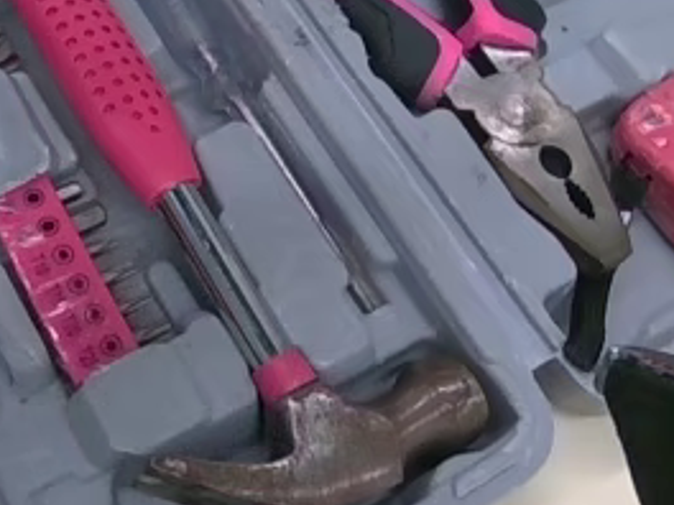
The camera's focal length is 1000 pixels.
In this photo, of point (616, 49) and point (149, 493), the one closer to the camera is point (149, 493).
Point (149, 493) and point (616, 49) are 162 millimeters apart.
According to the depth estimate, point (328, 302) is 218 millimeters from the camera.
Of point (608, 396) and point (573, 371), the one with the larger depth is point (573, 371).
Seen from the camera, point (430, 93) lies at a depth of 249 millimeters.
